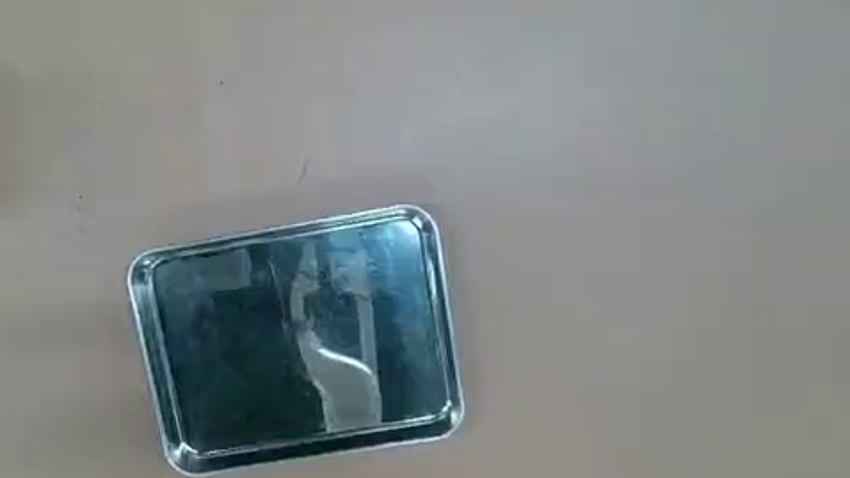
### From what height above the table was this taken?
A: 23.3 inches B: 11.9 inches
A

